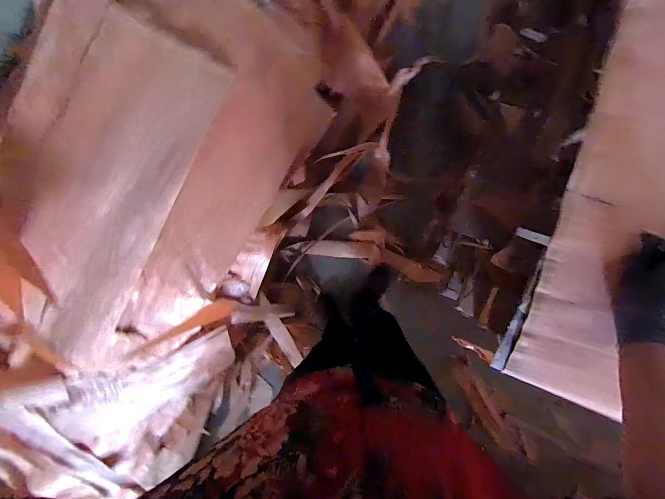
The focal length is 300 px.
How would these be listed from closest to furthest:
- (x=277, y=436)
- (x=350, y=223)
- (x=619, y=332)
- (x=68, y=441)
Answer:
1. (x=277, y=436)
2. (x=619, y=332)
3. (x=68, y=441)
4. (x=350, y=223)

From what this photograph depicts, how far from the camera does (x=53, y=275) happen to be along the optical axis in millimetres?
736

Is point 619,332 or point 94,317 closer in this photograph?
point 619,332

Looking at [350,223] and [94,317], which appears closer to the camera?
[94,317]

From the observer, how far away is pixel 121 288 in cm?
74.4

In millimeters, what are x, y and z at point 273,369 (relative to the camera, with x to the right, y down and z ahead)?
(-250, 506, 1260)

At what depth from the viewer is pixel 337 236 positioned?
1246 millimetres

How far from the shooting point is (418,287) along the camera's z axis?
119.3cm

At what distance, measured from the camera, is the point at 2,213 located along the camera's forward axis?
2.528ft

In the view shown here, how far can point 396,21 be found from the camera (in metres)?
1.22

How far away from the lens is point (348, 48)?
3.229 ft

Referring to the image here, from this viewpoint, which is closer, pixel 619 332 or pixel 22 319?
pixel 619 332

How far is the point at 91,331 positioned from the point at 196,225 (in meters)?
0.37

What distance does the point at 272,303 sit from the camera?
1.24 meters

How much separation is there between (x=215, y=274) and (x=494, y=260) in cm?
67.7

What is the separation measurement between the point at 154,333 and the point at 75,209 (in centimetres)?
36.4

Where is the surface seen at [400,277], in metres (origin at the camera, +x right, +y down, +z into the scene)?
(0.278, 0.113, 1.210)

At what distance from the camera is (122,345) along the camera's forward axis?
76.9 centimetres

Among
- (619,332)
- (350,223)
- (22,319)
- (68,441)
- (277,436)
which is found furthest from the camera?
(350,223)

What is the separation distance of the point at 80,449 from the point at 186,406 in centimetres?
29.5

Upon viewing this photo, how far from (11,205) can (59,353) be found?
0.41 metres

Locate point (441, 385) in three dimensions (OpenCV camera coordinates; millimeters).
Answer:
(437, 543, 1195)

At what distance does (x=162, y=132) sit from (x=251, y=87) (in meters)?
0.25
